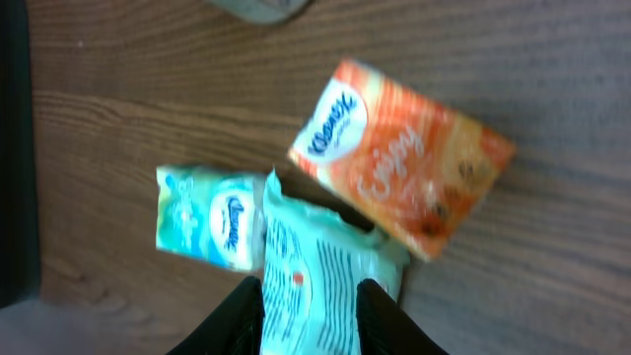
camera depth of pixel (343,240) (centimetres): 14
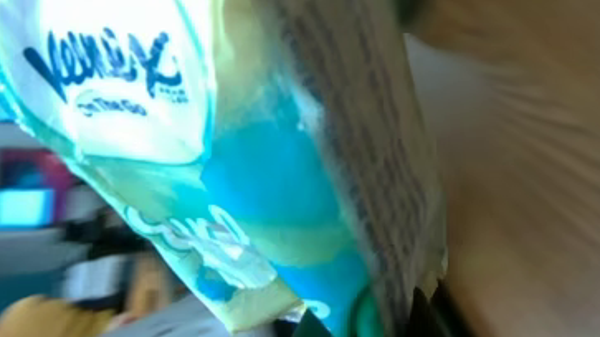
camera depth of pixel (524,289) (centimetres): 39
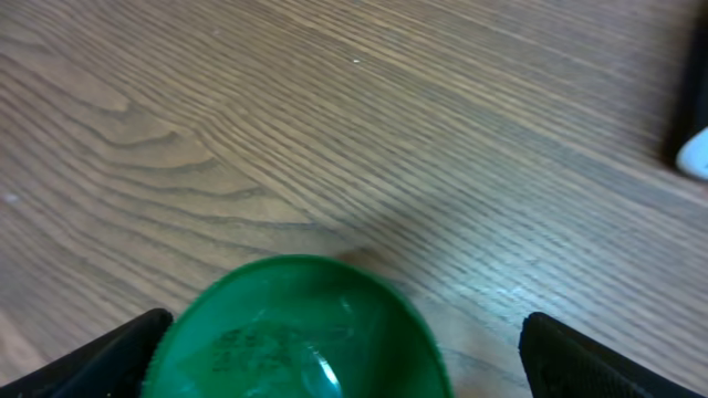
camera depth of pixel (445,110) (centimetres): 18
